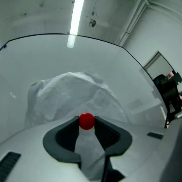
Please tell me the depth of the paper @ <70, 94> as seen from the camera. Around 15.0 cm.
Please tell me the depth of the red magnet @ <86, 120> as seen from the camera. Around 9.8 cm.
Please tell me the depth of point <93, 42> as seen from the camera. Around 42.1 cm.
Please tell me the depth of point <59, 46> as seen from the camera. Around 24.7 cm.
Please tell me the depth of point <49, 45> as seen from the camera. Around 23.2 cm.
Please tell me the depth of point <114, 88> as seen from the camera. Around 21.3 cm.
